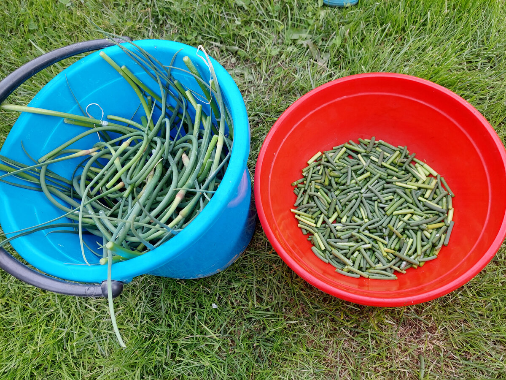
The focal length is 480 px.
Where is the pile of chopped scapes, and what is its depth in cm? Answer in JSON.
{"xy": [373, 209], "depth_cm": 67.5}
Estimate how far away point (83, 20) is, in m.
0.842
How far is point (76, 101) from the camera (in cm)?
60.4
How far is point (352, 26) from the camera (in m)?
0.788
